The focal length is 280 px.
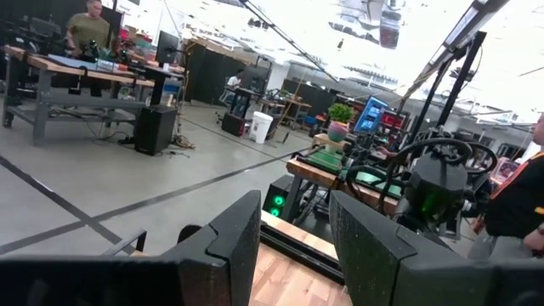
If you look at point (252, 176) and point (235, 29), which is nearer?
point (252, 176)

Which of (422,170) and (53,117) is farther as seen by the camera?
(53,117)

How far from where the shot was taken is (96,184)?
2409 mm

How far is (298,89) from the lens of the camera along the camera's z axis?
5.515 metres

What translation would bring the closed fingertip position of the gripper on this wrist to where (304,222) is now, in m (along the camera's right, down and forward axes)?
(0.286, 0.621, 2.521)

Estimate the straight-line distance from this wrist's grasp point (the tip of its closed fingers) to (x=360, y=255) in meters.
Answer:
0.037

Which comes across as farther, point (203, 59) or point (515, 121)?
point (203, 59)

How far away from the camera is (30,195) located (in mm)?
2006

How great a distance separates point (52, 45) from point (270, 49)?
3.515 m

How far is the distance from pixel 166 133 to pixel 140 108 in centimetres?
42.9

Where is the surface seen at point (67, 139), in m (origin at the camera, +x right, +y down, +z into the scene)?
(-2.355, -0.176, 3.112)

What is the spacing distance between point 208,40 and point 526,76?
214.26 inches

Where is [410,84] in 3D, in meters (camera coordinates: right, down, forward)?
(2.453, -1.270, 4.920)

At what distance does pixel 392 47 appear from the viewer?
477.7cm

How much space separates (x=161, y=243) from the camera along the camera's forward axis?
6.401ft

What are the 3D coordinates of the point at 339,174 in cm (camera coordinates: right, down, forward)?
(41.7, 12.3, 174.8)

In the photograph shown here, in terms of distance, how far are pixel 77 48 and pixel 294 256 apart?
3.908 m

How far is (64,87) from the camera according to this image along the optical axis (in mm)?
2988

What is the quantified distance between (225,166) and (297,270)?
3241mm

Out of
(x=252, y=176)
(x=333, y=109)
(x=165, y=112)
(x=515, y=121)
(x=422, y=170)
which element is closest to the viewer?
(x=422, y=170)

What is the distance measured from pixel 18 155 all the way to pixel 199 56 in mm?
3911

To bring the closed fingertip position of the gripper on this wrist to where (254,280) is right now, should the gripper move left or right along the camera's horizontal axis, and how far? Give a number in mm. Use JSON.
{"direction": "left", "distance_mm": 53}

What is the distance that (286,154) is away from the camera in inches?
213.06

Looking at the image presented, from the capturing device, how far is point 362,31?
4.891m

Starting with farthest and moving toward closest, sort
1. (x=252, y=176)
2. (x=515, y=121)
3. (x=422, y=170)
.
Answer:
1. (x=515, y=121)
2. (x=252, y=176)
3. (x=422, y=170)

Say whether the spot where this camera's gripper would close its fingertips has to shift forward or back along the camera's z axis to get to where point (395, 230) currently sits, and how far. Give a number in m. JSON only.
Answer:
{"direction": "back", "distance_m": 0.038}

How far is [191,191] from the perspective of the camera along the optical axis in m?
2.842
